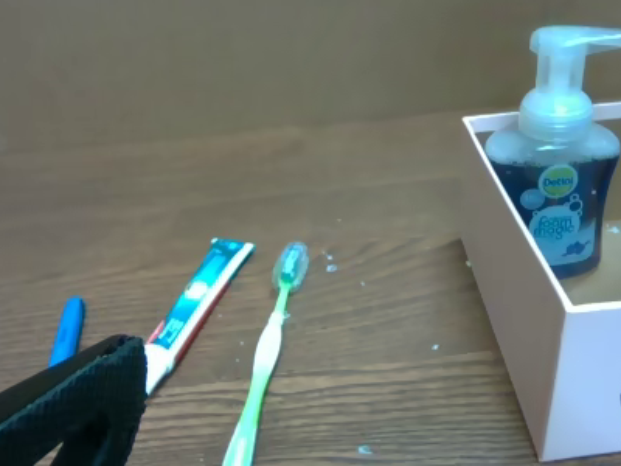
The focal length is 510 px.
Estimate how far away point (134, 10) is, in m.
0.539
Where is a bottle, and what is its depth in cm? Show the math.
Pixel: (555, 153)
Opposite edges: (491, 136), (617, 158)
Apparent size = √((617 - 491)² + (158 - 136)²) = 128 px
Real size ≈ 7.7 cm
Distance = focal length · real size / apparent size = 510 · 7.7 / 128 = 30.7 cm
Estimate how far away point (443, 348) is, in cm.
30.6
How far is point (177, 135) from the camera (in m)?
0.616
